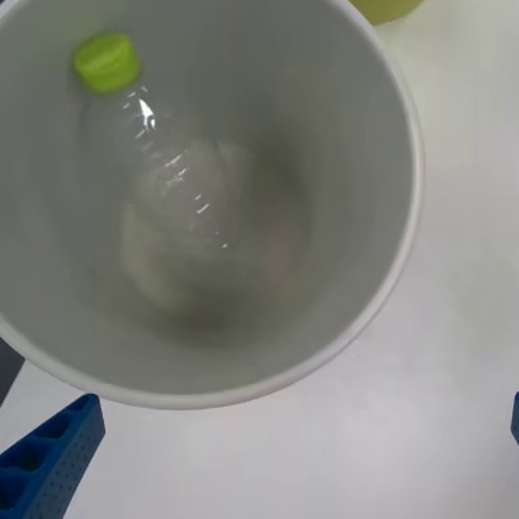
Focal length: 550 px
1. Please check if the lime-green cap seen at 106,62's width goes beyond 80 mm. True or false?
false
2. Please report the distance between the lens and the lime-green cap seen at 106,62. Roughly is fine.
roughly 0.28 m
